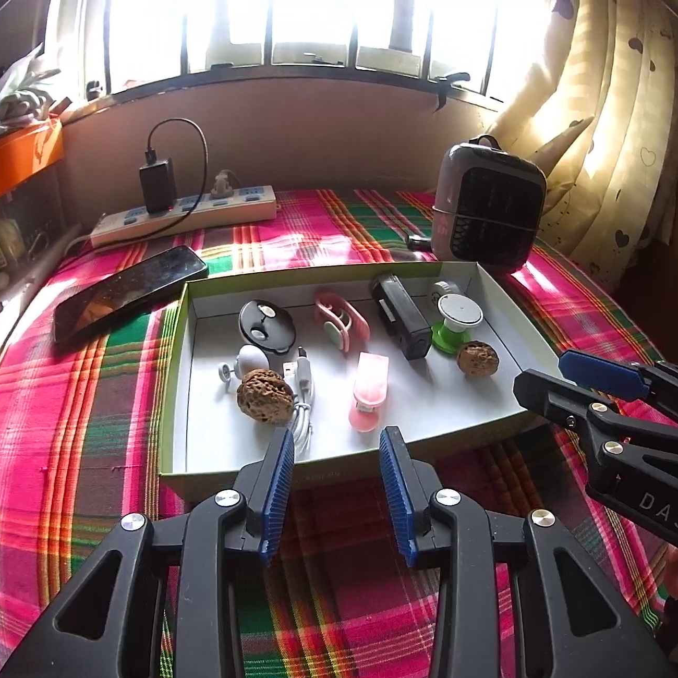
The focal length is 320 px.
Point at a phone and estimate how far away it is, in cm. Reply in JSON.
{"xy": [113, 300], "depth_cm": 23.3}
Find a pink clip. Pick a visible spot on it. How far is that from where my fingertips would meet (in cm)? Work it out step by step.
Where the fingertips would meet: at (335, 438), depth ≈ 13.1 cm
Pink clip: at (371, 375), depth ≈ 18.0 cm
Ahead = object depth − fingertip depth = 18.0 − 13.1 = 4.9 cm
Right of the fingertips ≈ 2.0 cm
Down from the fingertips ≈ -2.3 cm
Distance = √(ahead² + right² + down²) = √(4.9² + 2.0² + (-2.3)²) = 5.8 cm
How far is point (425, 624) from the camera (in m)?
0.106
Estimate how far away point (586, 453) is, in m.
0.084
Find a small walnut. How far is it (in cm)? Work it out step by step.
Pixel: (264, 396)
Edges: (237, 390), (293, 401)
Size in the image = √((293 − 237)² + (401 − 390)²) = 57 px
Actual size ≈ 3.0 cm
Distance = focal length × actual size ÷ size in the image = 320 × 3.0 ÷ 57 = 16.8 cm
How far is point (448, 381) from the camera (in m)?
0.208
